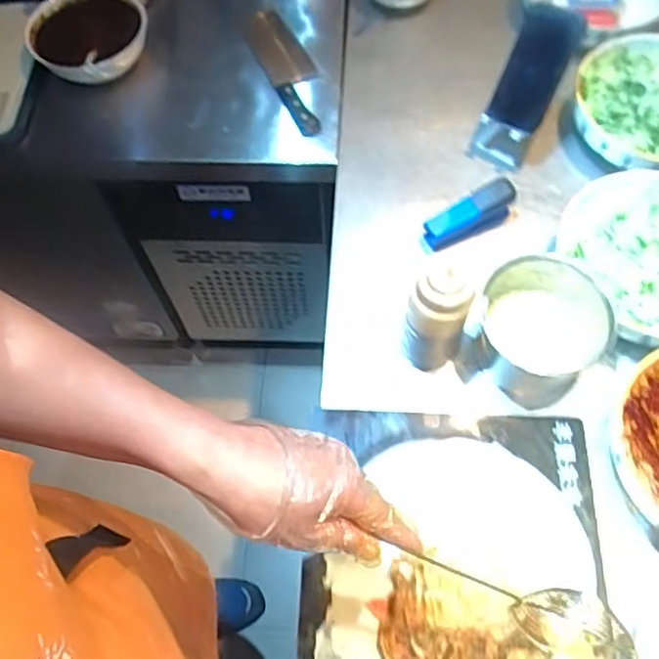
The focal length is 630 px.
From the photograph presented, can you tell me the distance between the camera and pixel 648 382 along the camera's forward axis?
684 mm

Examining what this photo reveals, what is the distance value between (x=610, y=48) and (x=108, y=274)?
92.7 cm

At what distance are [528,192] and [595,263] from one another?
0.559ft

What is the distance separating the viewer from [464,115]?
930 millimetres

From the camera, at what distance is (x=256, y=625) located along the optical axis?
134.7 centimetres

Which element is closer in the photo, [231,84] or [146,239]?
[231,84]

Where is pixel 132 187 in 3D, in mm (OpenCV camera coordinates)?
(-319, -230, 1016)

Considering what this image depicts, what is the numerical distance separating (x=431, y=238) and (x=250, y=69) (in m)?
0.38

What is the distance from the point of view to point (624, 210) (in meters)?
0.77

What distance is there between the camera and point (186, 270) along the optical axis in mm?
1187

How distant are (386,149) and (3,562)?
0.80m

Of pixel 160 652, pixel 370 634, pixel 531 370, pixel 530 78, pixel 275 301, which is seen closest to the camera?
pixel 160 652

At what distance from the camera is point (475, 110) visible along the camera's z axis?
36.80 inches

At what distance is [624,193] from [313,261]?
0.54 m

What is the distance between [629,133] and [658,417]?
1.358ft

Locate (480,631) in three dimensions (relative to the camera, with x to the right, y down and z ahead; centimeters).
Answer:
(13.7, 27.3, 56.9)

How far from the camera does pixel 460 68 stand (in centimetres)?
98.3

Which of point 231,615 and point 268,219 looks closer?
point 268,219

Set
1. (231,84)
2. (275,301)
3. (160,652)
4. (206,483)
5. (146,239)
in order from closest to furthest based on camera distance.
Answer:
(206,483)
(160,652)
(231,84)
(146,239)
(275,301)

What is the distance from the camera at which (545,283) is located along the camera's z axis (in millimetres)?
719

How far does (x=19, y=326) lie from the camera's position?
385 millimetres

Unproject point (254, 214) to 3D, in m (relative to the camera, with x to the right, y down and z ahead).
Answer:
(-0.121, -0.186, 1.019)

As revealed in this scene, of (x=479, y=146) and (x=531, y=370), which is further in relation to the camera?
(x=479, y=146)
